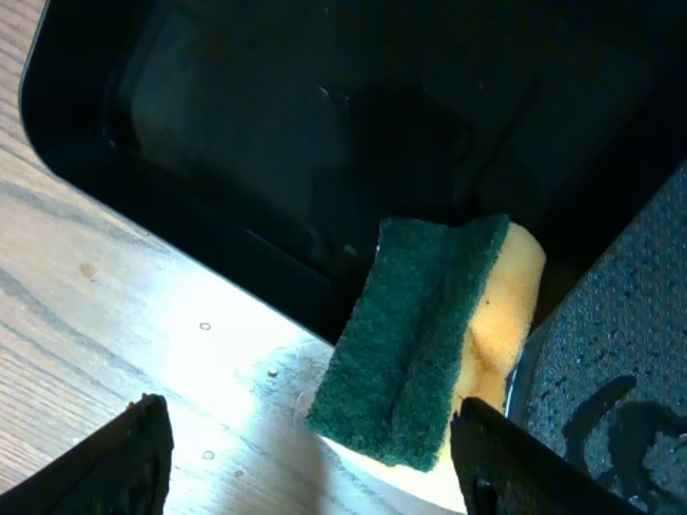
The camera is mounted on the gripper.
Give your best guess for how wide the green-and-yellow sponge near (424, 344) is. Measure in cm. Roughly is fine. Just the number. 5
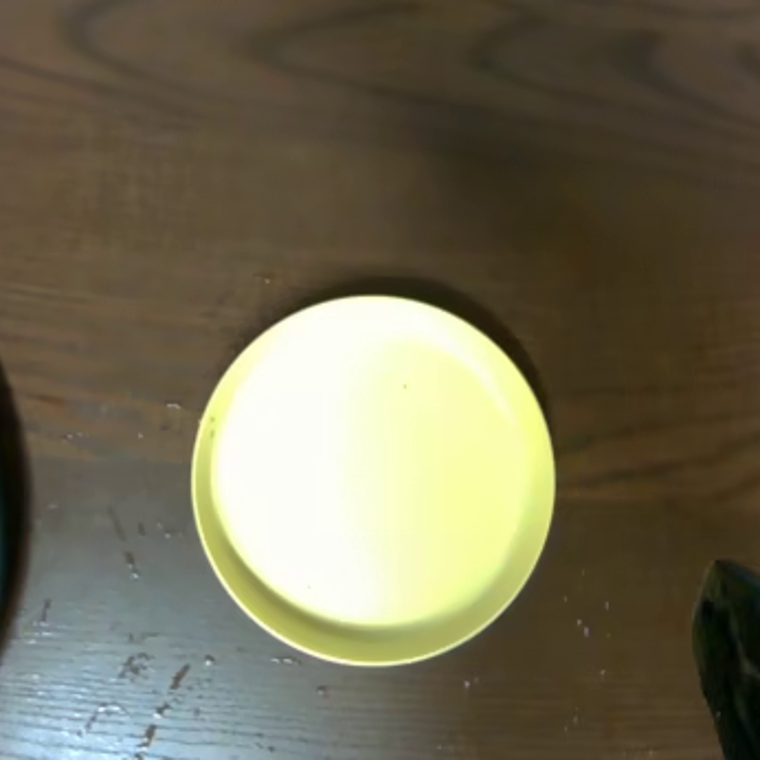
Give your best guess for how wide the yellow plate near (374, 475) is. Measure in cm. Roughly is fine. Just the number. 19
